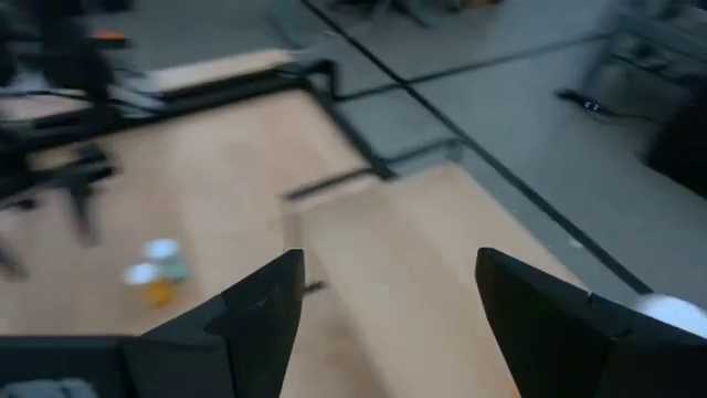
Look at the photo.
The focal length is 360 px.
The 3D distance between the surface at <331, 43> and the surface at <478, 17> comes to 147.0 centimetres.
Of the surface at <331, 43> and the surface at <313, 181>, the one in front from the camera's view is the surface at <313, 181>.
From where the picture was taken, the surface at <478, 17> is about 323.0 centimetres away.
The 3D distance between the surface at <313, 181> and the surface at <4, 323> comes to 40.9 centimetres.
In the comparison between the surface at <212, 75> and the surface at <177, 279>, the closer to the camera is the surface at <177, 279>.
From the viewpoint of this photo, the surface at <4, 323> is 40.1 centimetres away.
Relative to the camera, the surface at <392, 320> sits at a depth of 27.9 centimetres.
